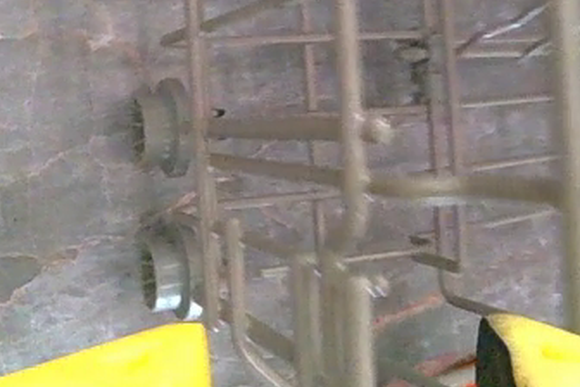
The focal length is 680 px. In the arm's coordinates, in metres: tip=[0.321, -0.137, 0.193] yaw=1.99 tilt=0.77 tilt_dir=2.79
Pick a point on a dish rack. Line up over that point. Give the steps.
Dish rack: at (458, 64)
Where the gripper would land: (70, 230)
Offset right in the picture ≈ 0.186 m
Offset up in the picture ≈ 0.070 m
Picture right, in the arm's axes = (cos(yaw), sin(yaw)) = (cos(1.99), sin(1.99)) = (-0.407, 0.913)
Picture up, in the arm's axes = (-sin(yaw), cos(yaw)) = (-0.913, -0.407)
Move = offset right × picture right + offset up × picture up = 0.186 × (-0.407, 0.913) + 0.070 × (-0.913, -0.407) = (-0.140, 0.141) m
Target = tip + move = (0.321, -0.137) + (-0.140, 0.141) = (0.181, 0.004) m
Length of the move = √((-0.140)² + 0.141²) = 0.199 m
Lined up before the move (within 0.02 m)? 0.199 ≥ 0.02, so no
